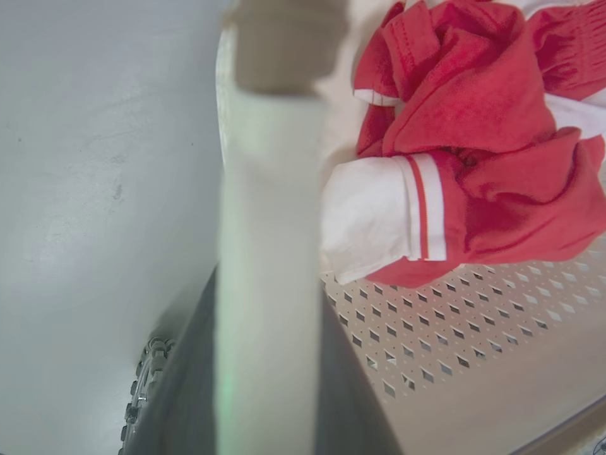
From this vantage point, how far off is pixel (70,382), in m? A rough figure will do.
~0.45 m

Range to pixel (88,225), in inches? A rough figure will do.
~14 in

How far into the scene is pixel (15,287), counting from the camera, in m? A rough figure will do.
~0.35 m

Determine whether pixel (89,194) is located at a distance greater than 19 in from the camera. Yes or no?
no

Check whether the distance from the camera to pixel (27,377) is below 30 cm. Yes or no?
no

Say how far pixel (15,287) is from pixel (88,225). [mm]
~134 mm

